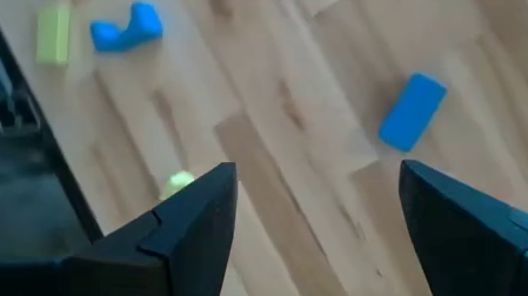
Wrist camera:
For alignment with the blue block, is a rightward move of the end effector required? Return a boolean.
True
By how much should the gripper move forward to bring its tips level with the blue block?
Around 199 mm forward.
